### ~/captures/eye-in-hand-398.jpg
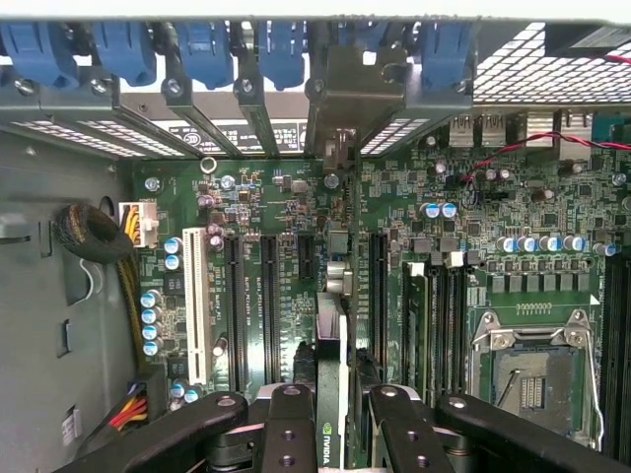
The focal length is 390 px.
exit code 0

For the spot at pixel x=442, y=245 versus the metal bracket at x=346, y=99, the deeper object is the spot at pixel x=442, y=245.
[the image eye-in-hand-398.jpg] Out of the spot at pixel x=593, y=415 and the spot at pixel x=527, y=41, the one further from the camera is the spot at pixel x=593, y=415.
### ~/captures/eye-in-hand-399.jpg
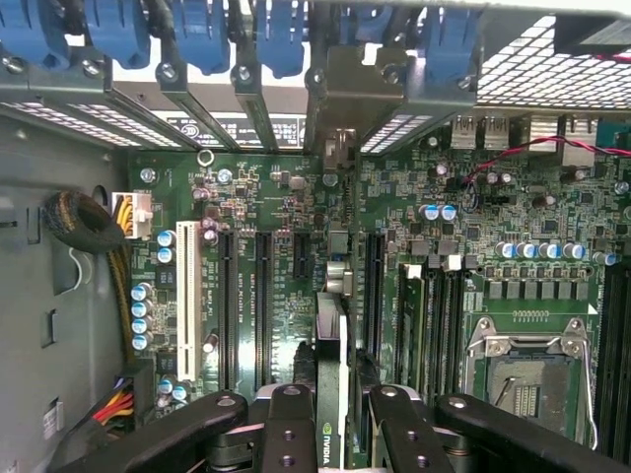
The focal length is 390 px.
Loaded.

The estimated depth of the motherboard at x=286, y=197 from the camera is twenty-two centimetres.
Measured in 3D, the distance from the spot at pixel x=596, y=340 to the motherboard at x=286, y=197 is twenty centimetres.
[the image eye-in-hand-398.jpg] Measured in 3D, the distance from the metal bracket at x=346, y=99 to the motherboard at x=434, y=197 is thirteen centimetres.
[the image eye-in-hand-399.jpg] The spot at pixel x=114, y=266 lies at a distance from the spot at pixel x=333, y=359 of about fourteen centimetres.
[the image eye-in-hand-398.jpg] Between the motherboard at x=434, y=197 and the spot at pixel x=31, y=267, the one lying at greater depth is the motherboard at x=434, y=197.
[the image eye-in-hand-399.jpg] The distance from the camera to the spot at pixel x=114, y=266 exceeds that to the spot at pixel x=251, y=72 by ten centimetres.
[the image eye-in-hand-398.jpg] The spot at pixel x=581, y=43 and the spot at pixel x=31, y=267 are eighteen centimetres apart.
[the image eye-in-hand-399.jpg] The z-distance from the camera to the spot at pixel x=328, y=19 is ten centimetres.
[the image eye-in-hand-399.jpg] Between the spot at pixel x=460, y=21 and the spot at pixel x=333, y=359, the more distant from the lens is the spot at pixel x=333, y=359.
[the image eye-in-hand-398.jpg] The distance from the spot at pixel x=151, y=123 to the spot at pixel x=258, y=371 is fifteen centimetres.
